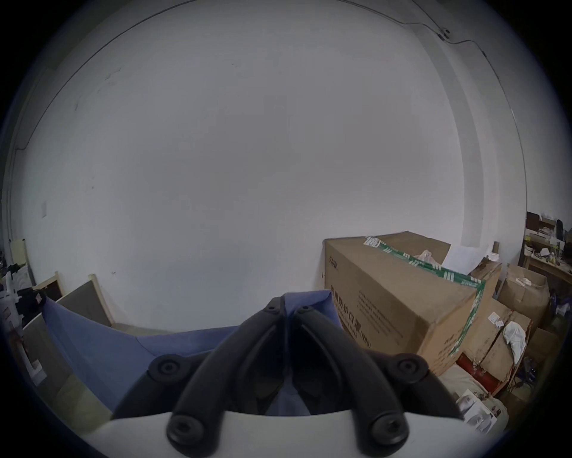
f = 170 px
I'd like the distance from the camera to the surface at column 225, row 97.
61.0 centimetres.
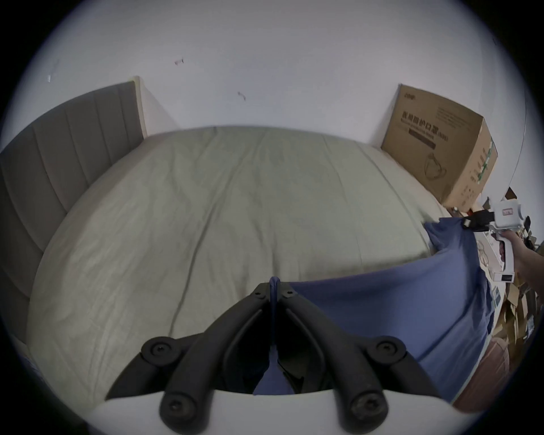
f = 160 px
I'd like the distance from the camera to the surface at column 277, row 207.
31.4 centimetres.
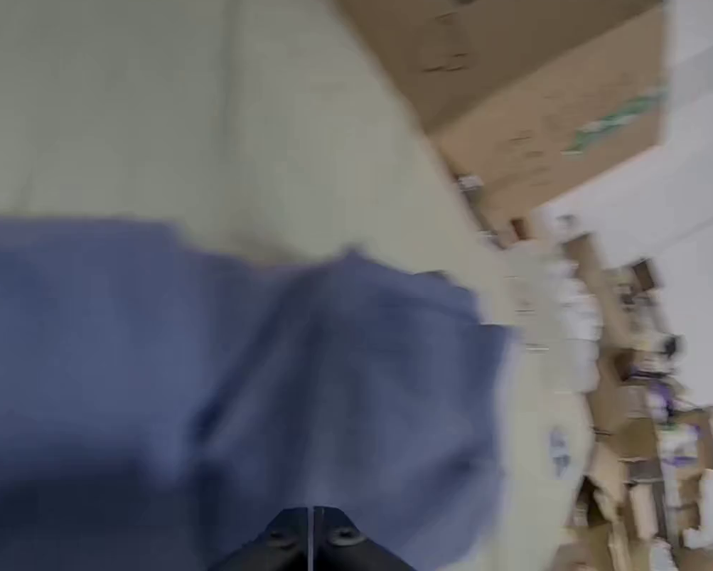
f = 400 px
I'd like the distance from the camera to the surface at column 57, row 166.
11.4 centimetres.
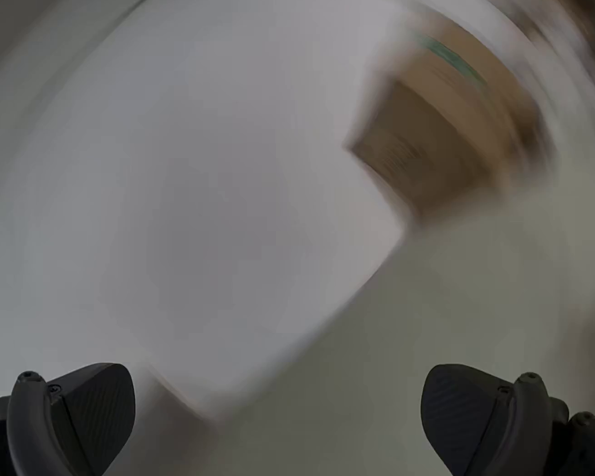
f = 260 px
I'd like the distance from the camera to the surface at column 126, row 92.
116.3 centimetres.
